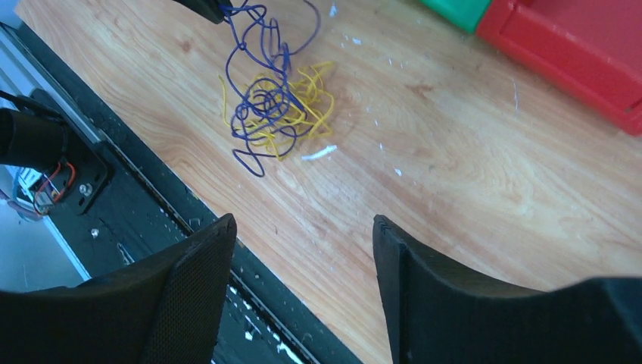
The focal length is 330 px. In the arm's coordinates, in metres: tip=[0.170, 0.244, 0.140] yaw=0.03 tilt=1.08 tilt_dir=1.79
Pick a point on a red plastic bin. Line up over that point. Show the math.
Red plastic bin: pixel (574, 38)
Going straight down, the gripper lands at: (363, 229)
Error right in the image ≈ 0.142 m
Error up in the image ≈ 0.112 m
Image right, in the arm's axes = (cos(yaw), sin(yaw)) = (cos(0.03), sin(0.03)) = (1.000, 0.030)
Image up, in the arm's axes = (-sin(yaw), cos(yaw)) = (-0.030, 1.000)
Move = error right * image right + error up * image up = 0.142 * (1.000, 0.030) + 0.112 * (-0.030, 1.000) = (0.139, 0.116) m
New position = tip + move = (0.170, 0.244) + (0.139, 0.116) = (0.309, 0.360) m
Distance to move = sqrt(0.139^2 + 0.116^2) = 0.181 m
Lined up to begin with (within 0.02 m)? 0.181 >= 0.02, so no
